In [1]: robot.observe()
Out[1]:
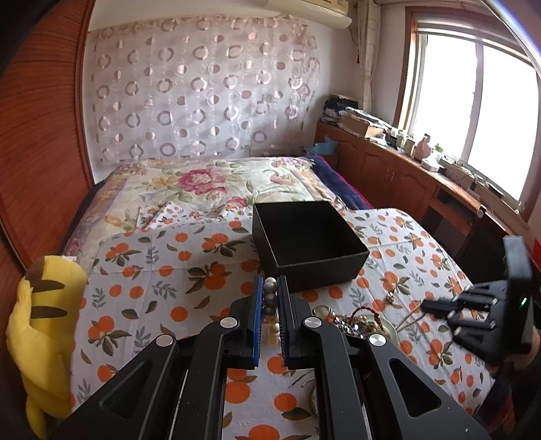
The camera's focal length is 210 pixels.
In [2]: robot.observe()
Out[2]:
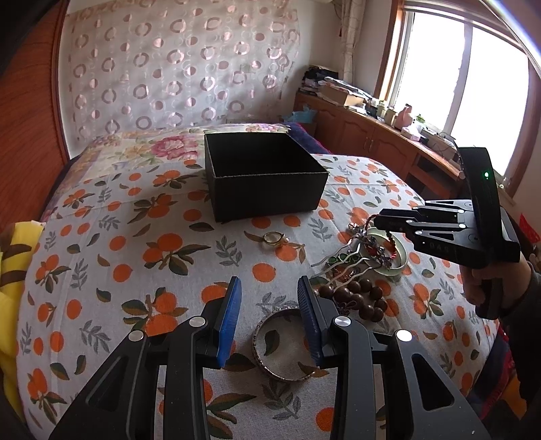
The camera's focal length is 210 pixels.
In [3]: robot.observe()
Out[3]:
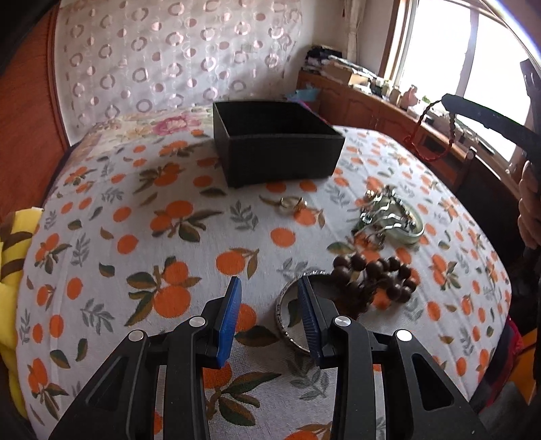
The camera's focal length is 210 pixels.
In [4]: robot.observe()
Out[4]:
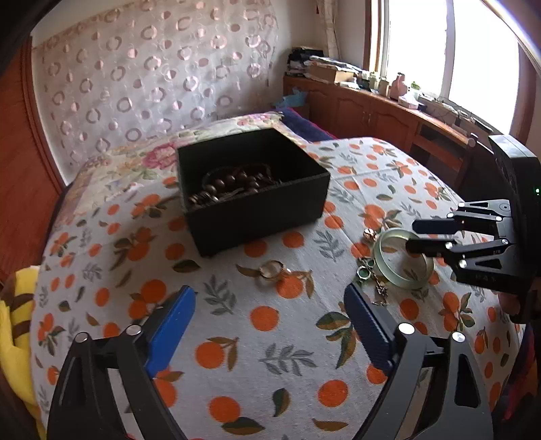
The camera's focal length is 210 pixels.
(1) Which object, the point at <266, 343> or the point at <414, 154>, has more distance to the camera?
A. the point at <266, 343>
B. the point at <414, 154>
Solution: B. the point at <414, 154>
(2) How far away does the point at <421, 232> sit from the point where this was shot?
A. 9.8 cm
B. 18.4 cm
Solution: B. 18.4 cm
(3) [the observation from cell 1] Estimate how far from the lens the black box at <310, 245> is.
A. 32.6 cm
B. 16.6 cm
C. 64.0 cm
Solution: A. 32.6 cm
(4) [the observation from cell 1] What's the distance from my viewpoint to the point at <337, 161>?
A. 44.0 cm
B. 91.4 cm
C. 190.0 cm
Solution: C. 190.0 cm
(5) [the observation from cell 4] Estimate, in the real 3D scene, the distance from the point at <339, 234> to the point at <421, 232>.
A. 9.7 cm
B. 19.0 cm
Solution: A. 9.7 cm
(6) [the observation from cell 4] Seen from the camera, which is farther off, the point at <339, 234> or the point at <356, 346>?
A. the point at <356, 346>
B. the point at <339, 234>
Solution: B. the point at <339, 234>
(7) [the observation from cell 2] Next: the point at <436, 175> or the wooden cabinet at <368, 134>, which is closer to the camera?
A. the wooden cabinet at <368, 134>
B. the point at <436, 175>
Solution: B. the point at <436, 175>
